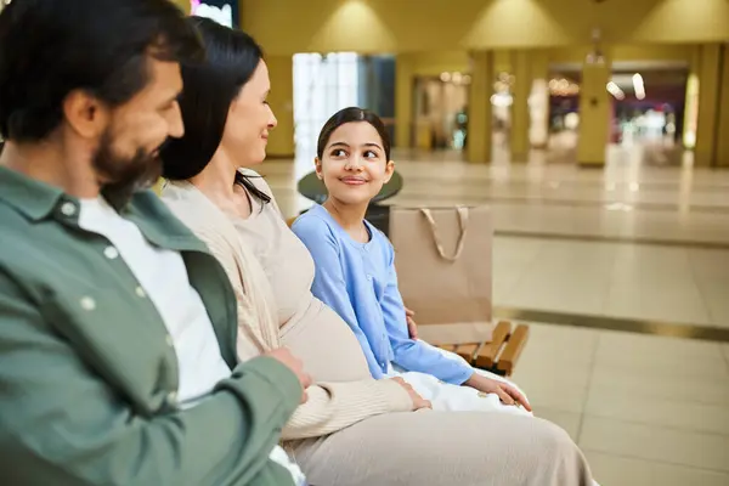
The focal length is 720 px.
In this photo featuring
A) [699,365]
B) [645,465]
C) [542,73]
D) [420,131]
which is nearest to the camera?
[645,465]

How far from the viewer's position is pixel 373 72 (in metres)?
28.1

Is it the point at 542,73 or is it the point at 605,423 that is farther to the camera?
the point at 542,73

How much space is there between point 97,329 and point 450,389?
1086 mm

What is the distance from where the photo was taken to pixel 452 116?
32.2 m

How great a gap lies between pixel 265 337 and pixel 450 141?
98.7ft

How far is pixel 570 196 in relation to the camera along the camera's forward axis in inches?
441

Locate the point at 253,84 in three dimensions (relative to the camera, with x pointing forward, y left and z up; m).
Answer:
(1.33, 0.21, 0.29)

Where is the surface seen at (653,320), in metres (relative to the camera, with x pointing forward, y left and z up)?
(4.34, -1.75, -0.47)

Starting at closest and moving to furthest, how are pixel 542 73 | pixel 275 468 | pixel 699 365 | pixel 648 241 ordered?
pixel 275 468
pixel 699 365
pixel 648 241
pixel 542 73

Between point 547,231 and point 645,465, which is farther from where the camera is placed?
point 547,231

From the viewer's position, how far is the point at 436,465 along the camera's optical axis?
126 cm

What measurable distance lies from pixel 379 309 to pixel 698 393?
6.77ft

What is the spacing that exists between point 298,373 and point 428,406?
0.51m

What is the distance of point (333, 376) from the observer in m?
1.42

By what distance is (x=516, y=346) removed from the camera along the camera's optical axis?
8.31ft

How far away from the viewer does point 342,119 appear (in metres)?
1.85

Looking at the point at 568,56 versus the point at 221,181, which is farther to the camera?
the point at 568,56

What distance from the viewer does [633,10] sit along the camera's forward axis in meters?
14.9

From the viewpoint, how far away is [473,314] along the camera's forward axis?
256 centimetres

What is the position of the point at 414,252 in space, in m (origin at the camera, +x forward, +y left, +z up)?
(2.51, -0.18, -0.03)

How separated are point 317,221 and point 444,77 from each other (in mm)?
28931

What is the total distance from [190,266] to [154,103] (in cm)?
26
